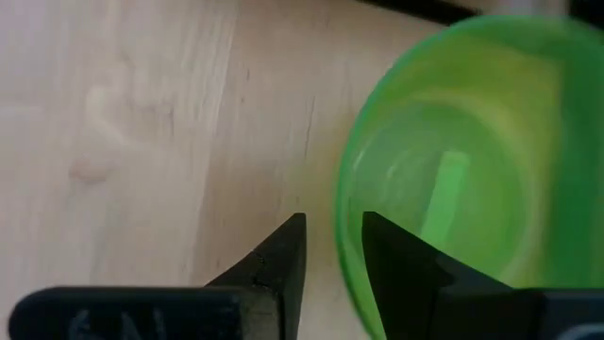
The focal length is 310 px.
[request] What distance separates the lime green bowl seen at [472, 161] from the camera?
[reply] 5.2in.
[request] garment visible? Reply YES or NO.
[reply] NO.
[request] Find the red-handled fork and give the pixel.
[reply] I don't see any red-handled fork in this image.
